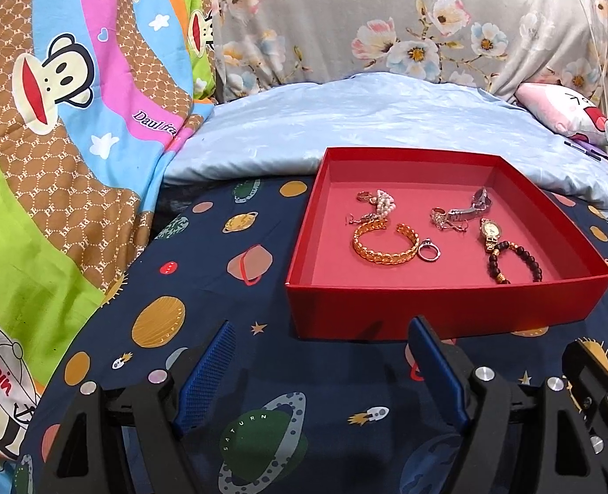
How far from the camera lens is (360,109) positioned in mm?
581

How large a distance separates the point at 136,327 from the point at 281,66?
109.2 centimetres

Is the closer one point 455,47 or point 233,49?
point 455,47

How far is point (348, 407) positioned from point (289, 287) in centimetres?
7.4

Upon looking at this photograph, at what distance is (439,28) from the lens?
673mm

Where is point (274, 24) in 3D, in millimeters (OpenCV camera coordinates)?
(-130, -861, 788)

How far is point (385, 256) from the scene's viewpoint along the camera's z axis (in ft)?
0.687

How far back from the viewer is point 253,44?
855mm

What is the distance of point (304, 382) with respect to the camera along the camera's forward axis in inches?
5.65

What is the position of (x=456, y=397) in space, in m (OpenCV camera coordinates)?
(0.044, 0.045, 0.061)

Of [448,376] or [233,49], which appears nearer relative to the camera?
[448,376]

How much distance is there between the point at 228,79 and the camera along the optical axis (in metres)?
0.941

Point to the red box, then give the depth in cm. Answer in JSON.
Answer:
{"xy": [443, 311], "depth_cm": 13.2}

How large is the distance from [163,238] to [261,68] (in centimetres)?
96.9

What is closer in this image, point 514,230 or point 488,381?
point 488,381

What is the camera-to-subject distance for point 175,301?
207 millimetres

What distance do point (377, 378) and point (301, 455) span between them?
2.42 inches

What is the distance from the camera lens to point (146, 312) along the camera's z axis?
0.200 m
